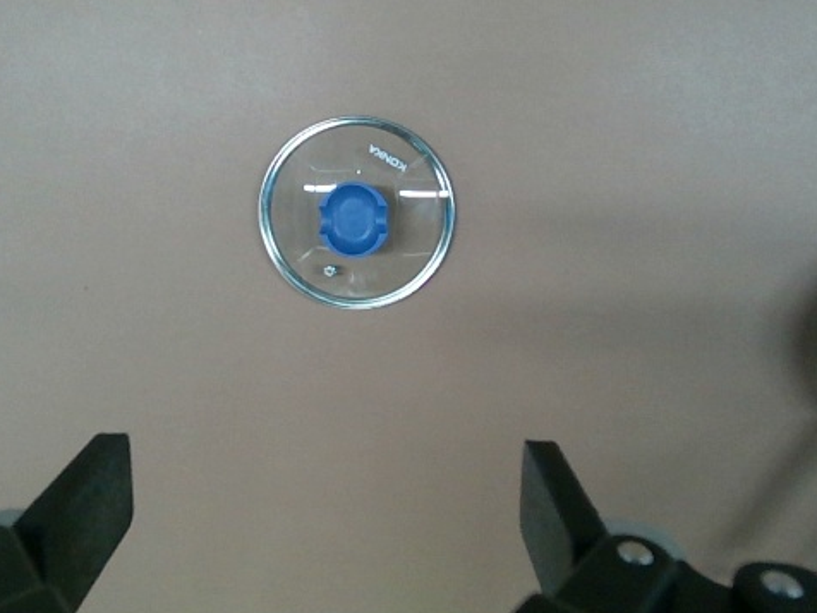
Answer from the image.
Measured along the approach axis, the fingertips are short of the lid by 0.377 meters.
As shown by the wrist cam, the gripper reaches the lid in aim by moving up.
